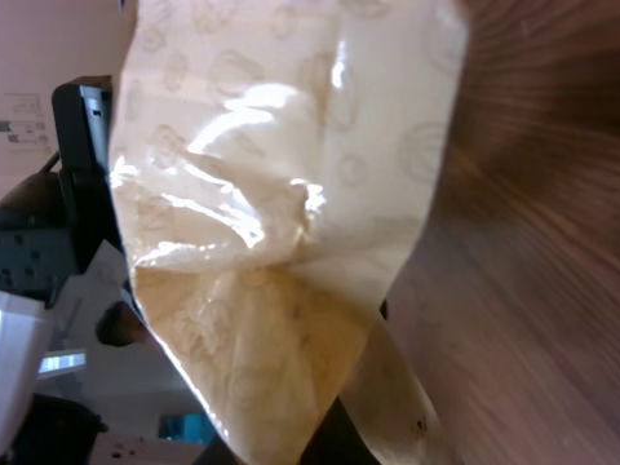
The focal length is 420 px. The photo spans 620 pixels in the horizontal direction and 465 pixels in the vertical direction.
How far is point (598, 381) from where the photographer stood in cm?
21.7

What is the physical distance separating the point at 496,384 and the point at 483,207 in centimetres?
12.8

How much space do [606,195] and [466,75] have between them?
0.507 ft

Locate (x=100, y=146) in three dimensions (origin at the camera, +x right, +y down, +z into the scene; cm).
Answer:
(-12.4, -5.1, 24.3)

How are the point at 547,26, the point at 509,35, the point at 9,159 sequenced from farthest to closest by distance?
the point at 9,159 → the point at 509,35 → the point at 547,26

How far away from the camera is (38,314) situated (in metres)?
0.28

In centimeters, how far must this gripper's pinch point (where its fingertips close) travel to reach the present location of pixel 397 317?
40.7

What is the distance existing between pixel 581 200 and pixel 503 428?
6.82 inches

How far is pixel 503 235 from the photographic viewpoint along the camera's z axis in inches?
11.30

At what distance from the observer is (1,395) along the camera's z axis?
1.018 ft

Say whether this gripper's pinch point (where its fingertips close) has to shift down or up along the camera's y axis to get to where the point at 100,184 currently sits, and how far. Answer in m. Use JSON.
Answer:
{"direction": "up", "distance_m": 0.065}

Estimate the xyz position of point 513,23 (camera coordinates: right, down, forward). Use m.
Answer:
(0.129, -0.133, 0.267)

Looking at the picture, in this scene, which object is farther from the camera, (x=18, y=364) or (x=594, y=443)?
(x=18, y=364)

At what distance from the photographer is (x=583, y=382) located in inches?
8.93

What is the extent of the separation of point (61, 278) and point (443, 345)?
31.0 cm

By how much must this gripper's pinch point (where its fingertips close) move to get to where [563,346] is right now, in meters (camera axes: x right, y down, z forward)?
(0.146, 0.030, 0.144)

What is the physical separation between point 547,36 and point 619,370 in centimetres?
18.2

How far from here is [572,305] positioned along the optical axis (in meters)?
0.23

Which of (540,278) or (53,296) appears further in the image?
(53,296)

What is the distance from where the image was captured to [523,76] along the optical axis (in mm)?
260

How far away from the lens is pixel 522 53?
0.26 metres

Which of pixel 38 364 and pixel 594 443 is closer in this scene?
pixel 594 443

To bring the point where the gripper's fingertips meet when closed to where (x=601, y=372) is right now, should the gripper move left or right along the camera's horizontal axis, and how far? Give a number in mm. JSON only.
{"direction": "right", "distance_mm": 150}

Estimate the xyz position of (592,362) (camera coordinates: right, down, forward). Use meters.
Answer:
(0.146, 0.067, 0.220)

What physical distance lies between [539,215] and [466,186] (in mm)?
82

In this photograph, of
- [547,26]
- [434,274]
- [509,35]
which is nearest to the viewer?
[547,26]

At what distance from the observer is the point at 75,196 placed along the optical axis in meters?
0.26
